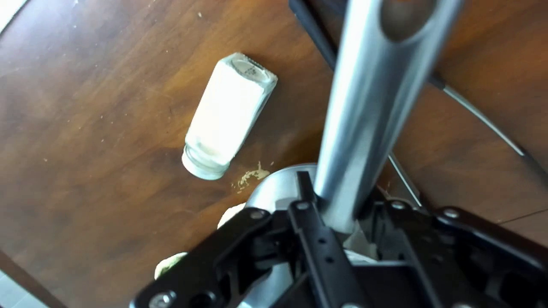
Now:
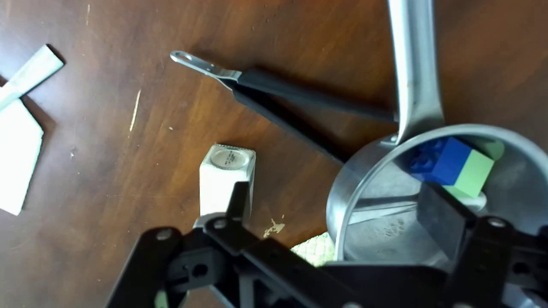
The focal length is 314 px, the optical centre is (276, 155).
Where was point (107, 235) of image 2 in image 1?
[76, 112]
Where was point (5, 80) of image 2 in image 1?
out of view
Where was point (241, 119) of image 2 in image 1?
[279, 36]
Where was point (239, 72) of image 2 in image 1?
out of view
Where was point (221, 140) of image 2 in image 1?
[247, 51]
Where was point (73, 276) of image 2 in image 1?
[19, 144]
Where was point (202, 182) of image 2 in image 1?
[212, 81]
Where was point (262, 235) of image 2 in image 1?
[240, 176]
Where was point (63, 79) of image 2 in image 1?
out of view
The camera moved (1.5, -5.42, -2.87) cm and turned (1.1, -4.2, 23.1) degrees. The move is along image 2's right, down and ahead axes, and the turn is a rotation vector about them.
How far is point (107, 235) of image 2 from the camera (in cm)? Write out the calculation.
Match in image 1: (76, 112)
Lens distortion: small
Corrected for the turn = (76, 112) rotated by (-1.1, 4.2, -23.1) degrees = (107, 194)
Shift in y = 194 - 235 = -41 px
Pixels from centre = 194 - 155 = 39 px
Depth = (focal length * move down - pixels from centre * move ahead) / shift = (314 * (-5.42) - 39 * (-2.87)) / (-41) = (-1701.88 - (-111.93)) / (-41) = -1589.95 / (-41) = 38.8 cm
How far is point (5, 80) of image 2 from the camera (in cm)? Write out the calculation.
Match in image 1: out of view, so can't triangulate
Depth by eye ≈ 28.2 cm
